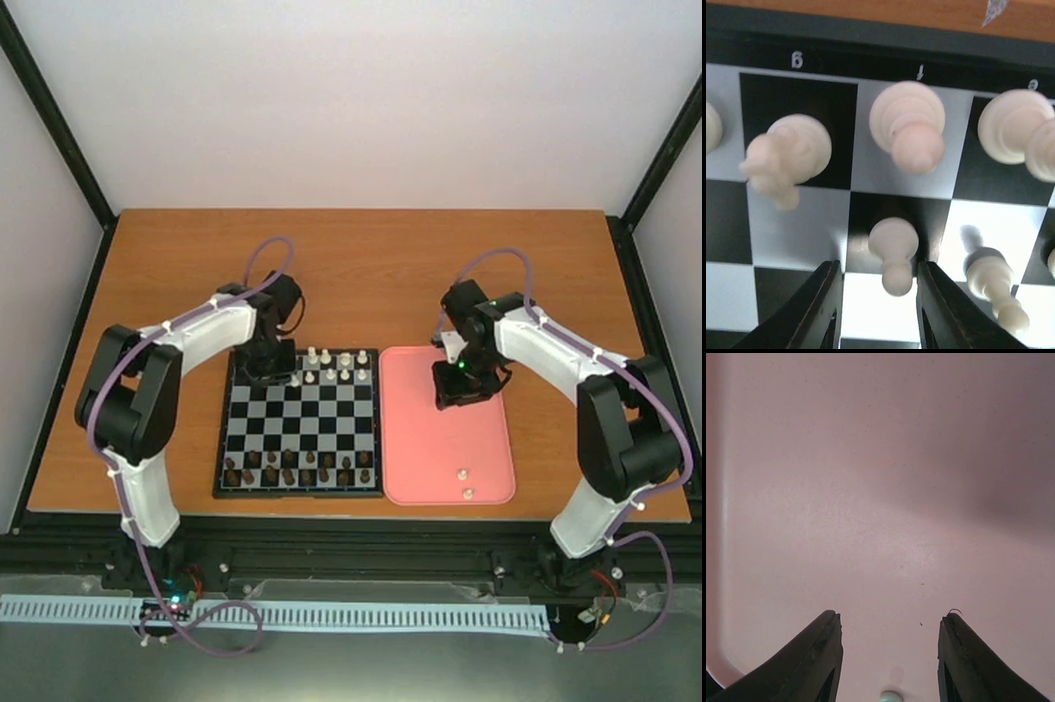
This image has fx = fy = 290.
Work out how far the pink tray at (911, 498) is from the camera's viewpoint. In cm, please.
About 12.8 cm.
What's the camera's distance to the spot at pixel (933, 543), in cm?
About 13.3 cm.
Give me the direct distance from the pink tray at (911, 498) to the spot at pixel (850, 665). In cm, please.
About 12.1 cm.
Can you tell how far the spot at pixel (995, 503) is from the camera, in cm?
About 11.8 cm.
Is the spot at pixel (1049, 559) more remote from the camera than the spot at pixel (785, 619)? (Y/N)
N.
